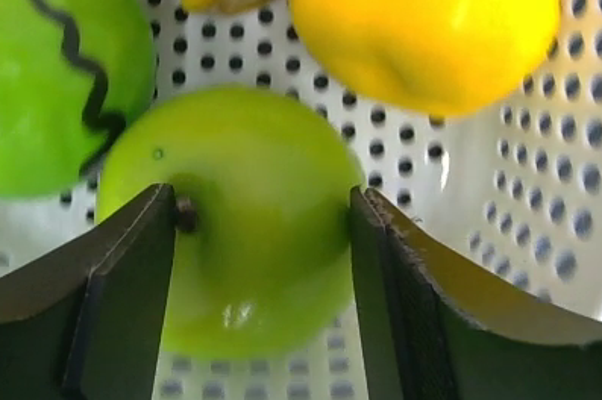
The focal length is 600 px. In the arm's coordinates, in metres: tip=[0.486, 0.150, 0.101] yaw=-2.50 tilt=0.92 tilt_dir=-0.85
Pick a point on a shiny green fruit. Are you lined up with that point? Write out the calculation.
Shiny green fruit: pixel (258, 167)
Where the gripper would land, going straight down: (261, 204)
Offset right in the picture ≈ -0.001 m
Offset up in the picture ≈ 0.009 m
Picture right, in the arm's axes = (cos(yaw), sin(yaw)) = (cos(-2.50), sin(-2.50)) = (-0.801, -0.598)
Picture up, in the arm's axes = (-sin(yaw), cos(yaw)) = (0.598, -0.801)
Move = offset right × picture right + offset up × picture up = -0.001 × (-0.801, -0.598) + 0.009 × (0.598, -0.801) = (0.006, -0.007) m
Target = tip + move = (0.486, 0.150) + (0.006, -0.007) = (0.492, 0.143) m
Length of the move = √(0.006² + (-0.007)²) = 0.009 m
Lined up (within 0.02 m)? 0.009 < 0.02, so yes
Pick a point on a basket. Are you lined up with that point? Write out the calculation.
Basket: pixel (554, 187)
Where the gripper would land, going straight down: (261, 204)
Offset right in the picture ≈ 0.079 m
Offset up in the picture ≈ 0.004 m
Picture right, in the arm's axes = (cos(yaw), sin(yaw)) = (cos(-2.50), sin(-2.50)) = (-0.801, -0.598)
Picture up, in the arm's axes = (-sin(yaw), cos(yaw)) = (0.598, -0.801)
Move = offset right × picture right + offset up × picture up = 0.079 × (-0.801, -0.598) + 0.004 × (0.598, -0.801) = (-0.061, -0.050) m
Target = tip + move = (0.486, 0.150) + (-0.061, -0.050) = (0.425, 0.100) m
Length of the move = √((-0.061)² + (-0.050)²) = 0.079 m
Lined up (within 0.02 m)? 0.079 ≥ 0.02, so no
